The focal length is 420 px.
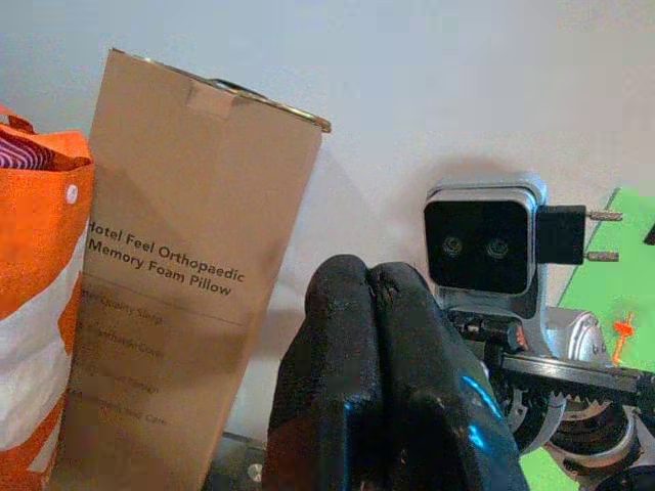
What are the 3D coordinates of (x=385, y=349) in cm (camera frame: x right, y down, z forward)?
(0.9, 1.7, 6.7)

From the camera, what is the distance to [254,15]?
470 millimetres

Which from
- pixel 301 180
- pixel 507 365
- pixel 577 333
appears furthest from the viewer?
pixel 301 180

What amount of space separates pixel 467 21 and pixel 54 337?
52.7 cm

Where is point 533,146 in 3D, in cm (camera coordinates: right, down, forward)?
(26.2, -12.5, 53.3)

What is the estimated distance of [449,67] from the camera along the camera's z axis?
505 millimetres

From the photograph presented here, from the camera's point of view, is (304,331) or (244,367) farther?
(244,367)

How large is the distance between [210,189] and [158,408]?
0.214 meters

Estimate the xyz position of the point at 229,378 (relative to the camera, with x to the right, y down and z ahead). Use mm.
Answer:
(-93, 125, 384)

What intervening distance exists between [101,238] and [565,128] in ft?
1.796

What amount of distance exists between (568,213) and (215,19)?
0.449 m

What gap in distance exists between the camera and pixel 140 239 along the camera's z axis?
1.137 feet

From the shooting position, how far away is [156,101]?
0.322 m

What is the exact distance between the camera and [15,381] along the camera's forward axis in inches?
9.92

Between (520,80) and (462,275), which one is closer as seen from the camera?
(462,275)

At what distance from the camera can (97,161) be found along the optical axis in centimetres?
33.1

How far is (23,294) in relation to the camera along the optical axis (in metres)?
0.234

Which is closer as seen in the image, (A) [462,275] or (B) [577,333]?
(A) [462,275]

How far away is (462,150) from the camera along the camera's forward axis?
0.524 metres

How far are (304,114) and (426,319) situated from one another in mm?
287

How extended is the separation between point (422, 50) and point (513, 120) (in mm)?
145

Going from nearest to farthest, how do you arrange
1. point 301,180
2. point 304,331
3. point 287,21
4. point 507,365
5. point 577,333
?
point 304,331 < point 507,365 < point 577,333 < point 301,180 < point 287,21

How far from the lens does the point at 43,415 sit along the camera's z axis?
1.002 ft
